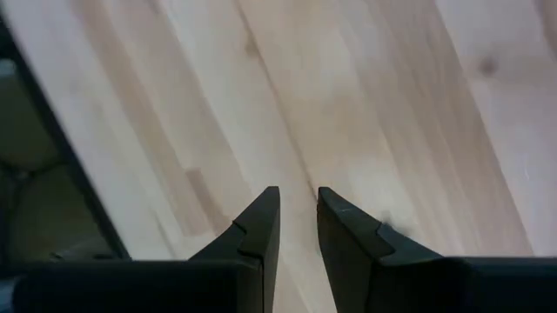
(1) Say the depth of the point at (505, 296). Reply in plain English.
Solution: Relative to the camera, the point at (505, 296) sits at a depth of 0.037 metres.
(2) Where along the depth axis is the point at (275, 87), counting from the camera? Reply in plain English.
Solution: Relative to the camera, the point at (275, 87) sits at a depth of 0.164 metres.
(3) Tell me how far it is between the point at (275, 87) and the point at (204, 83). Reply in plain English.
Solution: Measured point to point, the point at (275, 87) and the point at (204, 83) are 0.048 metres apart.
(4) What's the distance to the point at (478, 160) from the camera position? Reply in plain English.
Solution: From the viewpoint of this photo, the point at (478, 160) is 0.137 metres away.
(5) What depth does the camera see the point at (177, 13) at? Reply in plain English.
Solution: The distance from the camera to the point at (177, 13) comes out to 0.175 metres.
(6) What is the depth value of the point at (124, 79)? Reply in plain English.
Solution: The point at (124, 79) is at a depth of 0.202 metres.
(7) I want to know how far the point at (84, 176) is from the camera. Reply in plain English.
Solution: The range from the camera to the point at (84, 176) is 0.241 metres.
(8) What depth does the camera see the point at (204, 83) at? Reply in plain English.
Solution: From the viewpoint of this photo, the point at (204, 83) is 0.180 metres away.
